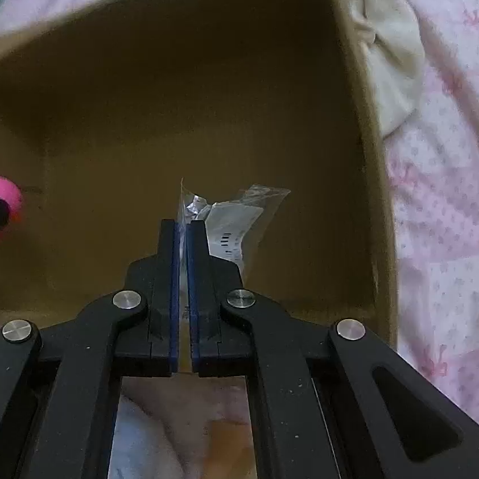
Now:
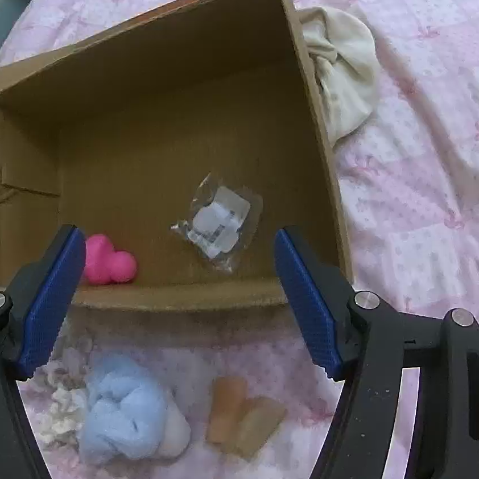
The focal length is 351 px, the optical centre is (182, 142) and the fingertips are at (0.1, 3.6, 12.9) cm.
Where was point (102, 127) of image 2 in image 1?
[93, 111]
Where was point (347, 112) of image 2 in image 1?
[386, 107]
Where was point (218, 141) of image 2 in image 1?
[231, 133]
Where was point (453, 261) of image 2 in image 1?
out of view
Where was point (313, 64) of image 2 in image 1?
[357, 42]
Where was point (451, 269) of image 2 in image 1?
out of view
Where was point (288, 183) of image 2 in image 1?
[313, 195]
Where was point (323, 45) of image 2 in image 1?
[360, 23]
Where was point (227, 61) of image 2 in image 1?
[244, 38]
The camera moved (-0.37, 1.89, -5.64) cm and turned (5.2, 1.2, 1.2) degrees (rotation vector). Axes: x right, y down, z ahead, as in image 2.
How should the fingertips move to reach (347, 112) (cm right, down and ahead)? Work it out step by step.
In image 1: (386, 107)
Lens distortion: too large to triangulate
Depth by eye ≈ 27.4 cm
Right of the camera ≈ 14.1 cm
Down from the camera ≈ -2.6 cm
Offset = (right, down, depth) − fingertips = (14.1, -2.6, 27.4) − (0.1, 3.6, 12.9) = (14.0, -6.2, 14.5) cm
Between the fingers? no
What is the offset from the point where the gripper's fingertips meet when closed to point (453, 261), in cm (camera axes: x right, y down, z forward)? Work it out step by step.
In image 1: out of view, so can't triangulate
Depth by eye ≈ 17.8 cm
Right of the camera ≈ 18.8 cm
Down from the camera ≈ 8.3 cm
Offset = (right, down, depth) − fingertips = (18.8, 8.3, 17.8) − (0.1, 3.6, 12.9) = (18.7, 4.7, 4.9) cm
Between the fingers? no
